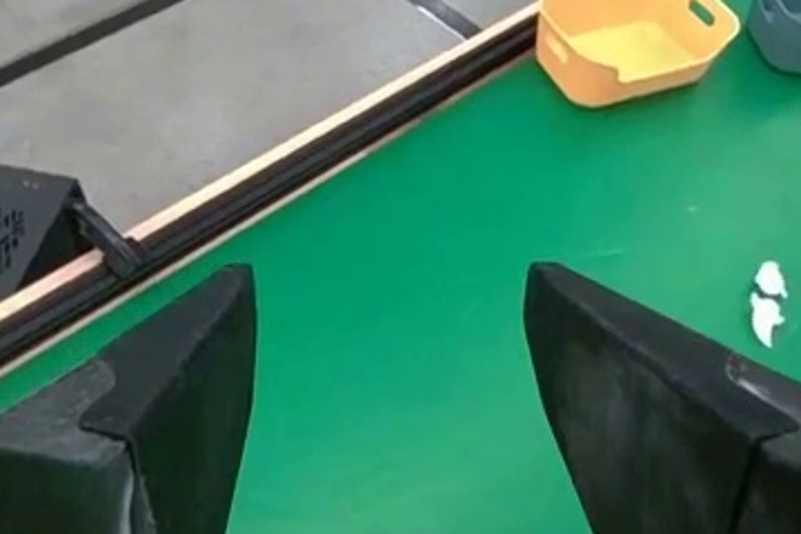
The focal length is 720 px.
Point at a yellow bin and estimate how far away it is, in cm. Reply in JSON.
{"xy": [637, 30], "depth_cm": 68.2}
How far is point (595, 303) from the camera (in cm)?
8.9
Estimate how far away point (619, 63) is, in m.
0.654
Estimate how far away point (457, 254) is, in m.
0.527
